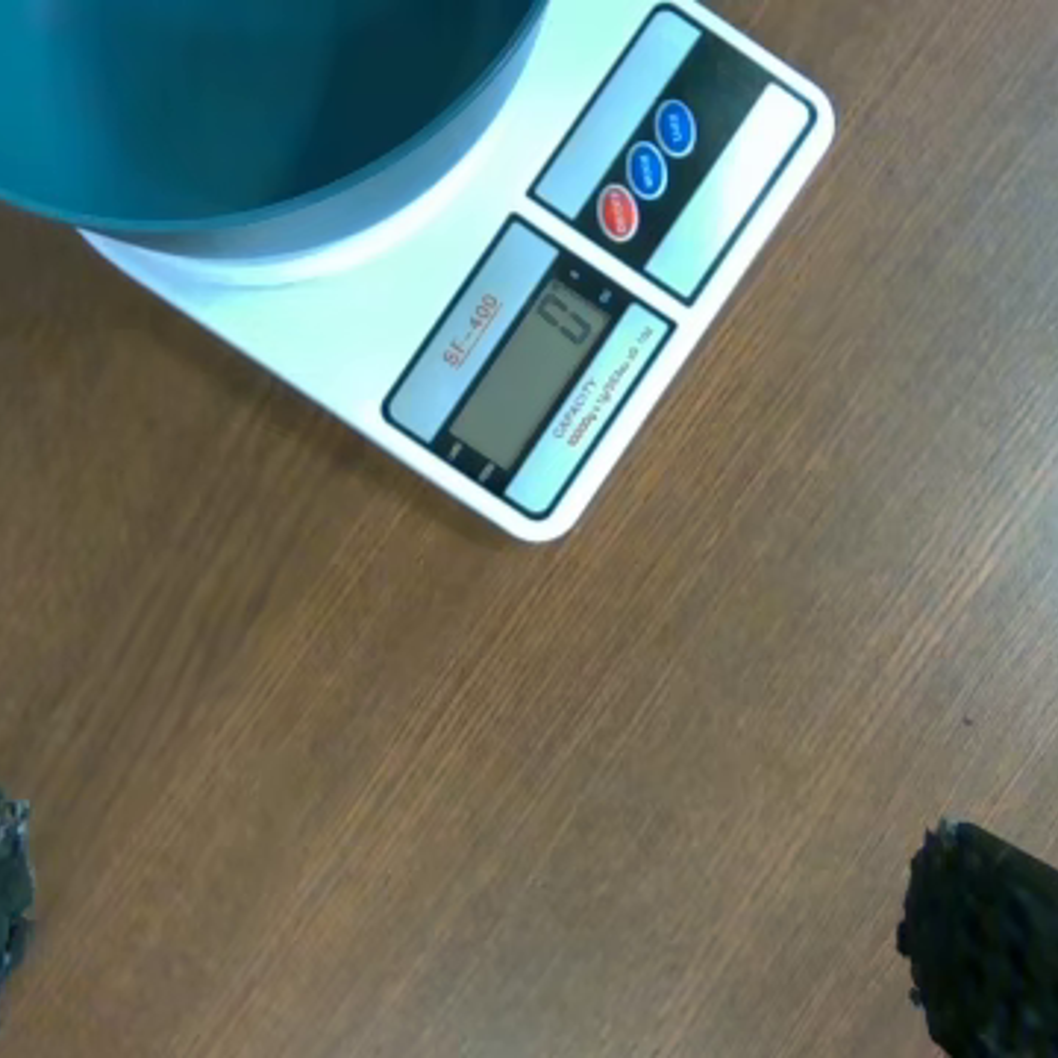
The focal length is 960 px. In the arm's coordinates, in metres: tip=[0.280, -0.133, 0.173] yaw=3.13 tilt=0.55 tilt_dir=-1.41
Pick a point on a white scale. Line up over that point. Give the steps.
White scale: pixel (486, 327)
Spot straight below the gripper: (547, 701)
Offset right in the picture ≈ -0.016 m
Offset up in the picture ≈ 0.104 m
Picture right, in the arm's axes = (cos(yaw), sin(yaw)) = (cos(3.13), sin(3.13)) = (-1.000, 0.012)
Picture up, in the arm's axes = (-sin(yaw), cos(yaw)) = (-0.012, -1.000)
Move = offset right × picture right + offset up × picture up = -0.016 × (-1.000, 0.012) + 0.104 × (-0.012, -1.000) = (0.015, -0.104) m
Target = tip + move = (0.280, -0.133) + (0.015, -0.104) = (0.295, -0.237) m
Distance to move = √(0.015² + (-0.104)²) = 0.105 m
Lined up before the move (within 0.02 m)? 0.105 ≥ 0.02, so no
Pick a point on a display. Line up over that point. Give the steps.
Display: pixel (556, 336)
Spot straight below the gripper: (547, 701)
Offset right in the picture ≈ 0.004 m
Offset up in the picture ≈ 0.102 m
Picture right, in the arm's axes = (cos(yaw), sin(yaw)) = (cos(3.13), sin(3.13)) = (-1.000, 0.012)
Picture up, in the arm's axes = (-sin(yaw), cos(yaw)) = (-0.012, -1.000)
Move = offset right × picture right + offset up × picture up = 0.004 × (-1.000, 0.012) + 0.102 × (-0.012, -1.000) = (-0.005, -0.102) m
Target = tip + move = (0.280, -0.133) + (-0.005, -0.102) = (0.275, -0.235) m
Distance to move = √((-0.005)² + (-0.102)²) = 0.102 m
Lined up before the move (within 0.02 m)? 0.102 ≥ 0.02, so no
